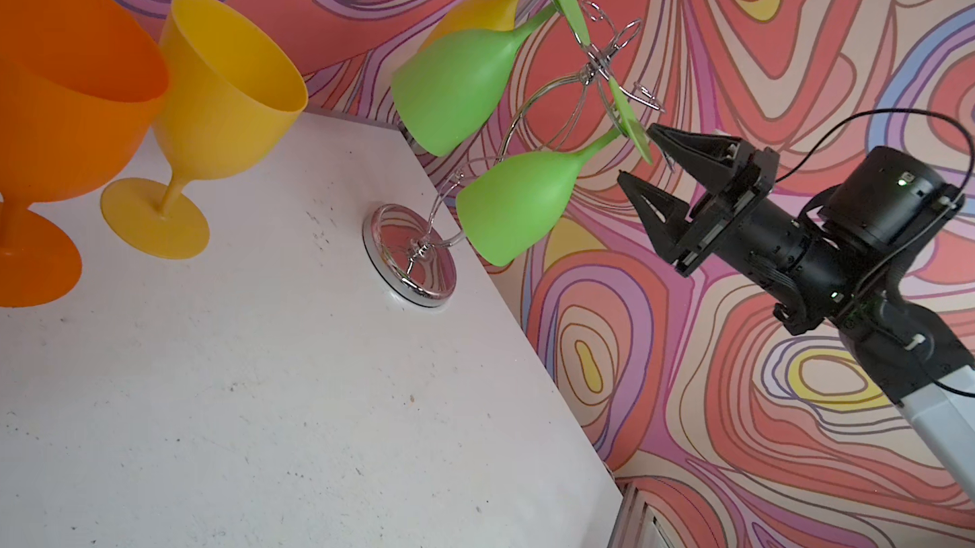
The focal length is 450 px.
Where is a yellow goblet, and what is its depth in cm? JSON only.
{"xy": [215, 89], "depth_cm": 27.4}
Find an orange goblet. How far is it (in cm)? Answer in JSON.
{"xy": [27, 134], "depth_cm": 20.5}
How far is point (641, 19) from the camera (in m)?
0.65
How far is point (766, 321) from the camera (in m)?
0.66
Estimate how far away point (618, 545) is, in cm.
67.9
